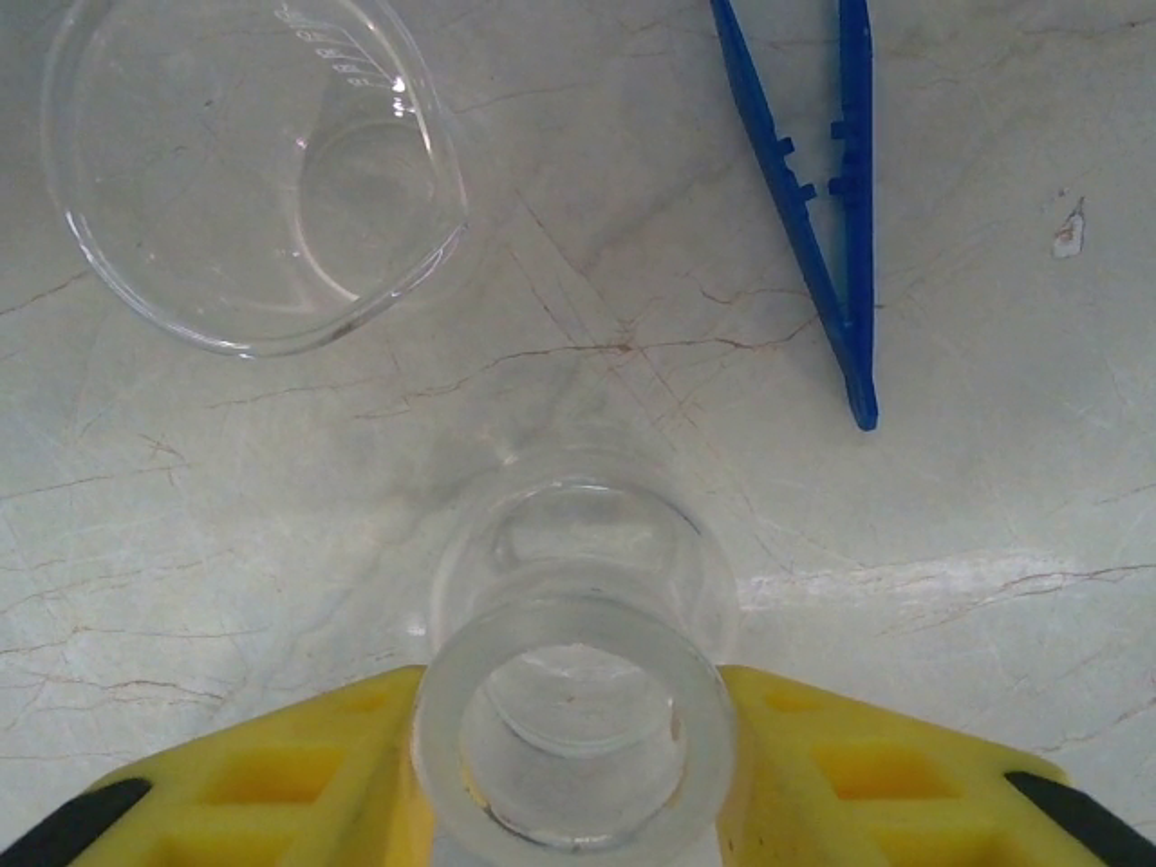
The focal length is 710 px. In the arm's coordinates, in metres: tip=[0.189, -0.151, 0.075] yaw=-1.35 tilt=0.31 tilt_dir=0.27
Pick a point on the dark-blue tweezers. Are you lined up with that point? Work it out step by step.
Dark-blue tweezers: pixel (858, 203)
Going straight down, the gripper lands at: (575, 570)
Gap right in the image: about 0.054 m
Gap up in the image: about 0.072 m
Image right, in the arm's axes = (cos(yaw), sin(yaw)) = (cos(-1.35), sin(-1.35)) = (0.219, -0.976)
Image up, in the arm's axes = (-sin(yaw), cos(yaw)) = (0.976, 0.219)
Move = gap right * image right + gap up * image up = 0.054 * (0.219, -0.976) + 0.072 * (0.976, 0.219) = (0.082, -0.037) m
New position = tip + move = (0.189, -0.151) + (0.082, -0.037) = (0.271, -0.188) m
Length of the move = sqrt(0.082^2 + (-0.037)^2) = 0.090 m
Lined up (within 0.02 m)? 0.090 >= 0.02, so no
